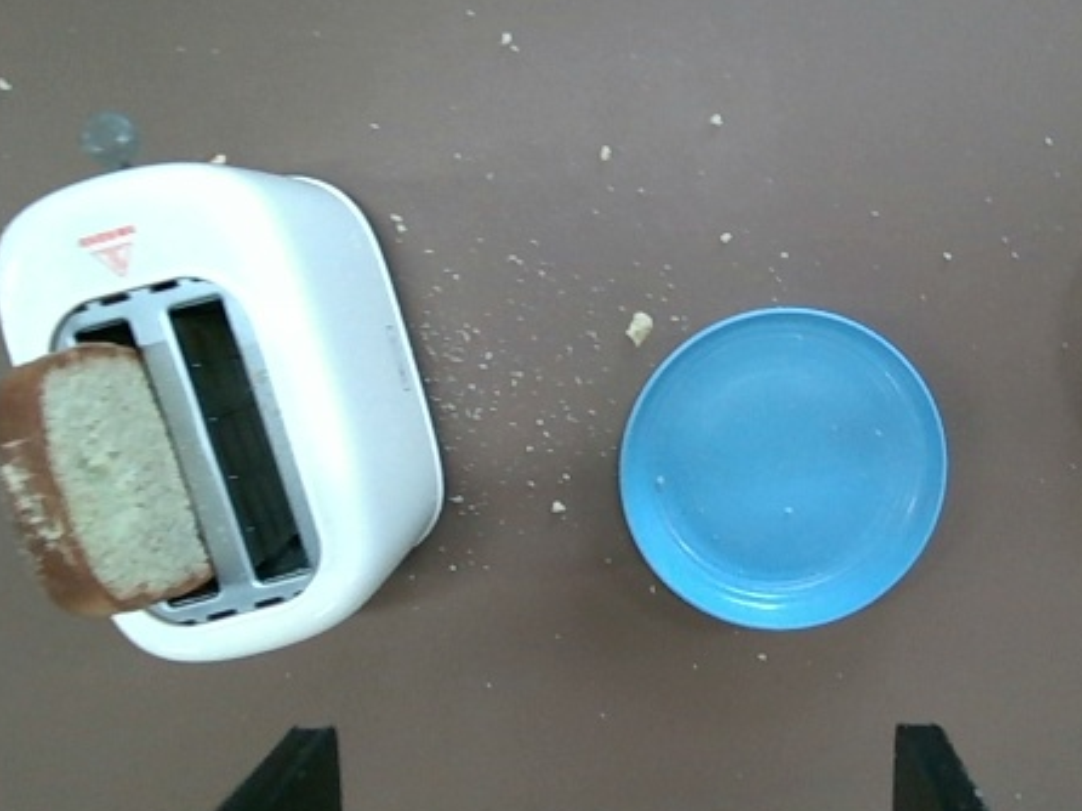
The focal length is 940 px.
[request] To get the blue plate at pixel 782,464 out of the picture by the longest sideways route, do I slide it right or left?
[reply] left
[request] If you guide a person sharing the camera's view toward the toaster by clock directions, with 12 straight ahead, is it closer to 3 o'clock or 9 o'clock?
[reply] 9 o'clock
